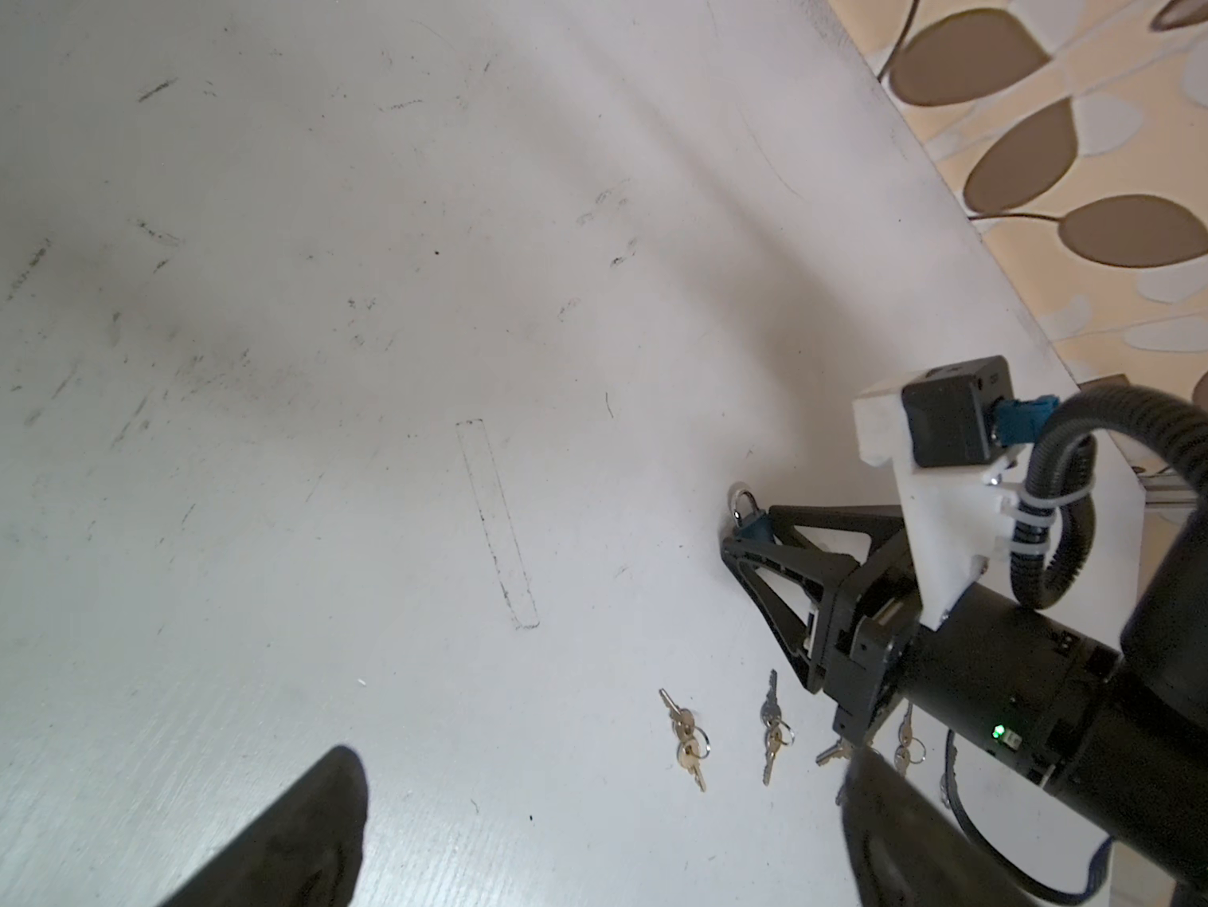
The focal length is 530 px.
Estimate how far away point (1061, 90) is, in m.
0.402
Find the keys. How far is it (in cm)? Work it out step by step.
Location: (686, 728)
Opposite edges: (681, 707), (703, 791)
Size in the image = √((703 − 681)² + (791 − 707)²) = 87 px
True size ≈ 4.5 cm
Distance = focal length × true size ÷ size in the image = 530 × 4.5 ÷ 87 = 27.4 cm
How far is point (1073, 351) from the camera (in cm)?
59.9
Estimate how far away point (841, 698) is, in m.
0.229
